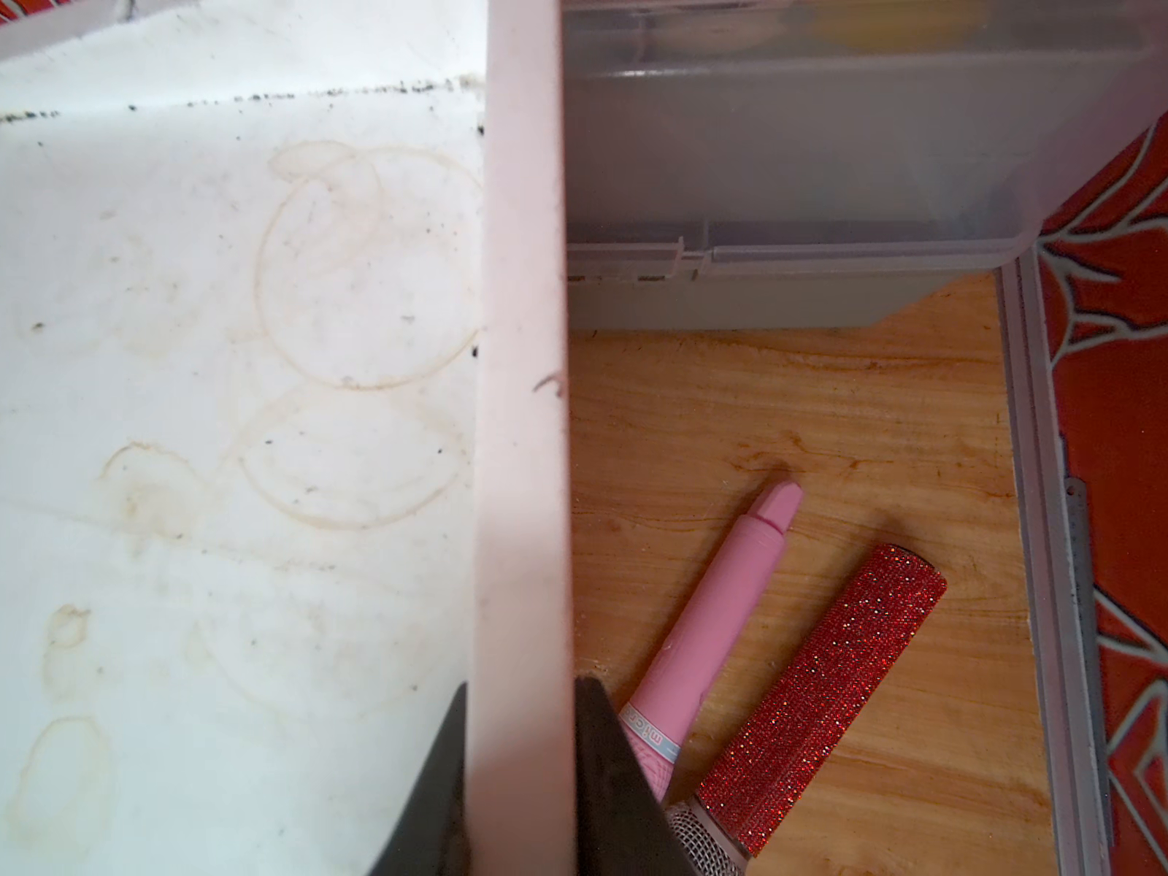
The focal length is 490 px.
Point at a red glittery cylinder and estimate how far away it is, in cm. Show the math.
Position in the image: (774, 755)
Endpoints: (722, 827), (918, 558)
Span in the image = √((918 - 722)² + (827 - 558)²) = 333 px
Actual span ≈ 18.1 cm
Distance from the camera = focal length × actual span / span in the image = 490 × 18.1 / 333 = 26.6 cm
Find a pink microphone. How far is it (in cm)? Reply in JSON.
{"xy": [657, 716], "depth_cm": 28.3}
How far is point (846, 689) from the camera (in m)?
0.28
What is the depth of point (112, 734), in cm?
10.1
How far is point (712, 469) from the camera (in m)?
0.35
